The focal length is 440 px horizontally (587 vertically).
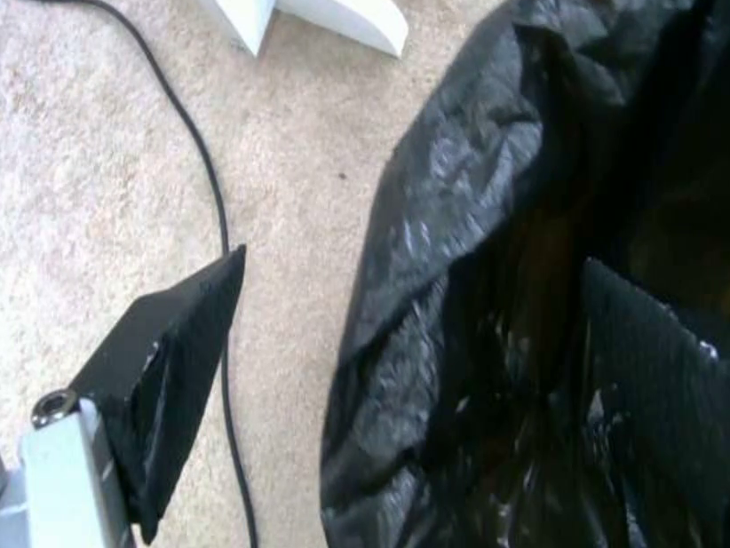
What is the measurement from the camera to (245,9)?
15.76 inches

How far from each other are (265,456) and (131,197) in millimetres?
249

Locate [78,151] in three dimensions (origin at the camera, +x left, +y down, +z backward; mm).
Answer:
(315, -102, -482)

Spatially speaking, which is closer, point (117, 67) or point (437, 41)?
point (437, 41)

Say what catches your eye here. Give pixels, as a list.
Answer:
- black liner [451, 246]

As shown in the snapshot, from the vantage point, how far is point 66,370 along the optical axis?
459mm

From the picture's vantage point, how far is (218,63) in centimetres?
46.1

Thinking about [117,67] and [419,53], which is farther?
[117,67]

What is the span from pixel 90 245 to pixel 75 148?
0.09 m

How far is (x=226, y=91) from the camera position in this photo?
1.495 feet

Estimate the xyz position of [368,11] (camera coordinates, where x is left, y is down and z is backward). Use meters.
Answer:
(-0.003, -0.180, -0.394)

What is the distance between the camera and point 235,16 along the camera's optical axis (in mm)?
392

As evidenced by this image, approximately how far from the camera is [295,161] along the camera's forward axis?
1.429ft

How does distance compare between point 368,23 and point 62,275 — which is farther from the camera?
point 62,275

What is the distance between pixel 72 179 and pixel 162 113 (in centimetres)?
11.7

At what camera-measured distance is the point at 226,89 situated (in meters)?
0.46

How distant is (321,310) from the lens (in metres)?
0.42

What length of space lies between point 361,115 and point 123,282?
279 millimetres
